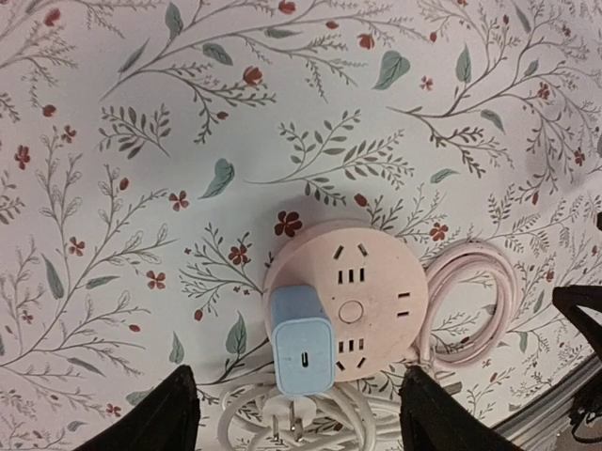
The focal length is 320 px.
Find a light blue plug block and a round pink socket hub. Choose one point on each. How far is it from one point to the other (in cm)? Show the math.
Light blue plug block: at (302, 326), depth ≈ 13.2 cm
Round pink socket hub: at (369, 281), depth ≈ 17.7 cm
Offset in the image plane ≈ 4.0 cm
Depth offset = 17.7 - 13.2 = 4.5 cm
Straight-line distance = √(offset in the image plane² + depth offset²) = √(4.0² + 4.5²) = 6.0 cm
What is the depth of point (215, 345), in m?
0.203
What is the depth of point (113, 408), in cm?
20.3
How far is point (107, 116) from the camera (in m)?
0.173
